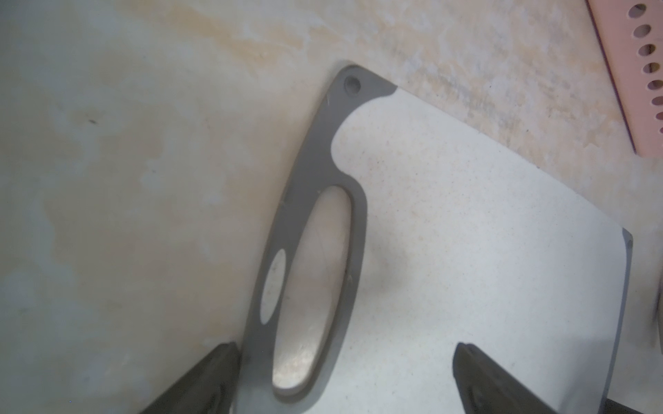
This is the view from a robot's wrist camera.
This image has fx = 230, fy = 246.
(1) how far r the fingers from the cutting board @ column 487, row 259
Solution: approximately 10.8 cm
